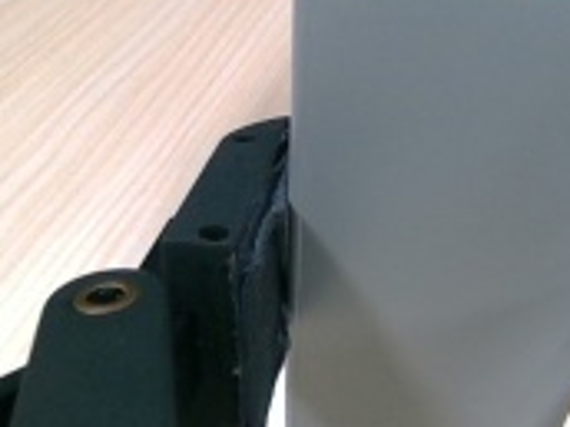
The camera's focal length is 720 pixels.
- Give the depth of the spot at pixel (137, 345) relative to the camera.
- roughly 6.7 cm
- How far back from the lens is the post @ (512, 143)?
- roughly 7.5 cm
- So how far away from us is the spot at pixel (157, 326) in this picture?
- roughly 7.0 cm
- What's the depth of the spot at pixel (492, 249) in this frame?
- roughly 8.4 cm
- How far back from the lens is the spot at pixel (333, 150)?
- roughly 8.1 cm
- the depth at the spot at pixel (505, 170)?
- roughly 7.7 cm
